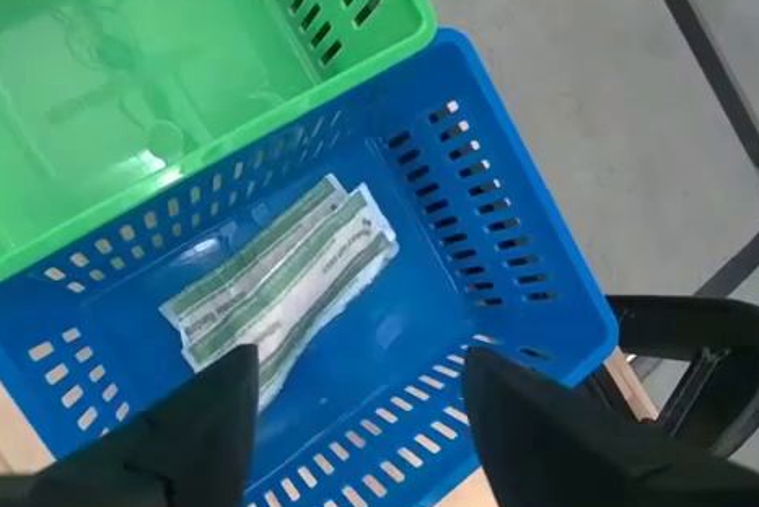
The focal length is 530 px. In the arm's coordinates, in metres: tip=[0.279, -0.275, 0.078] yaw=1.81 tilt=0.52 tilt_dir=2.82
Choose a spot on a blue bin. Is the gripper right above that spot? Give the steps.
Blue bin: at (507, 290)
Where the gripper would land: (278, 347)
Error right in the image ≈ 0.077 m
Error up in the image ≈ 0.020 m
Image right, in the arm's axes = (cos(yaw), sin(yaw)) = (cos(1.81), sin(1.81)) = (-0.237, 0.972)
Image up, in the arm's axes = (-sin(yaw), cos(yaw)) = (-0.972, -0.237)
Move = error right × image right + error up × image up = 0.077 × (-0.237, 0.972) + 0.020 × (-0.972, -0.237) = (-0.038, 0.070) m
Target = tip + move = (0.279, -0.275) + (-0.038, 0.070) = (0.241, -0.205) m
Distance to move = √((-0.038)² + 0.070²) = 0.080 m
Lined up (within 0.02 m)? 0.080 ≥ 0.02, so no
